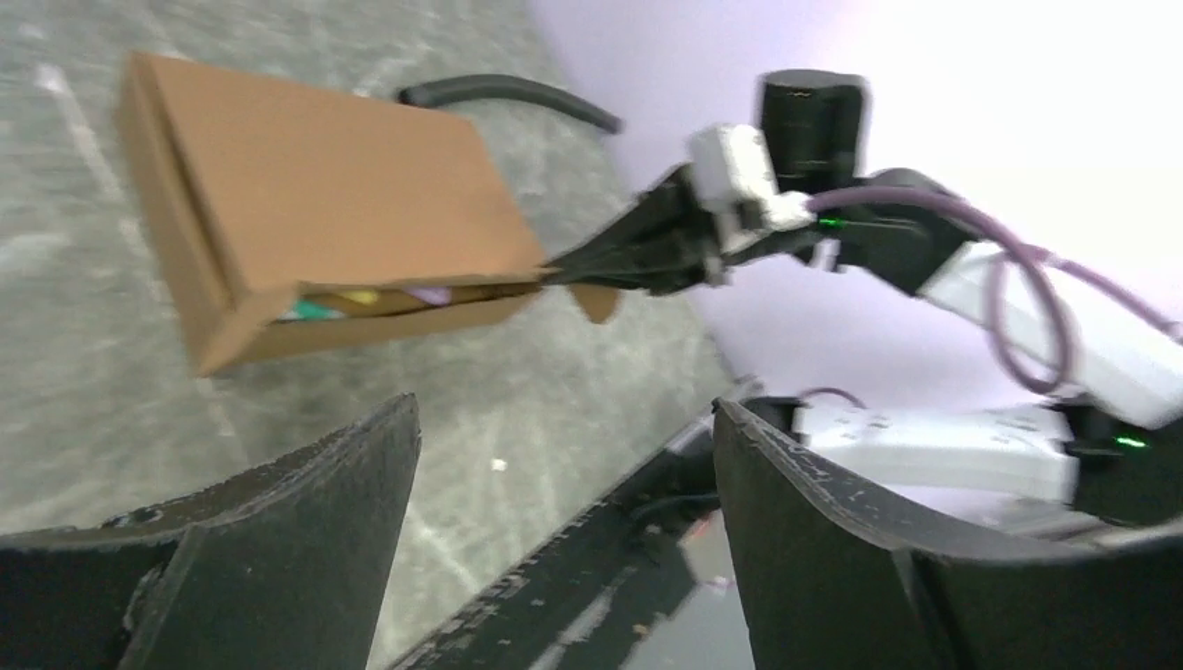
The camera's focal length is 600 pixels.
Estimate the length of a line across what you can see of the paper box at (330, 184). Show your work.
Physical size ≈ 25.7 cm
Edges: (145, 218), (488, 157)
Apparent size = √((488 − 145)² + (218 − 157)²) = 348 px
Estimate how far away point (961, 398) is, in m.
0.728
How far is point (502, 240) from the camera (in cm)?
49.1
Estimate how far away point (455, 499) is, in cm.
44.5
